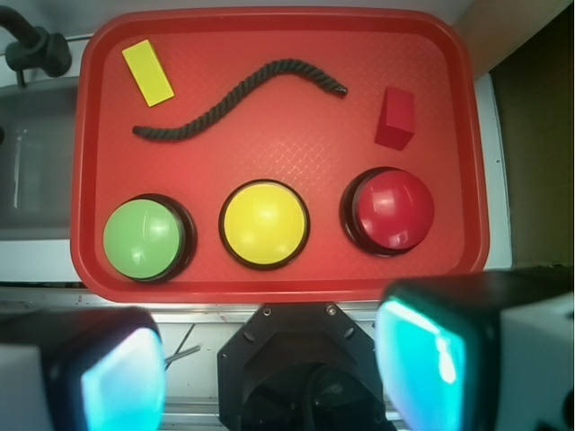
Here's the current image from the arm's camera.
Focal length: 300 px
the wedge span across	2.9 centimeters
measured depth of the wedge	29.0 centimeters
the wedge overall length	6.4 centimeters
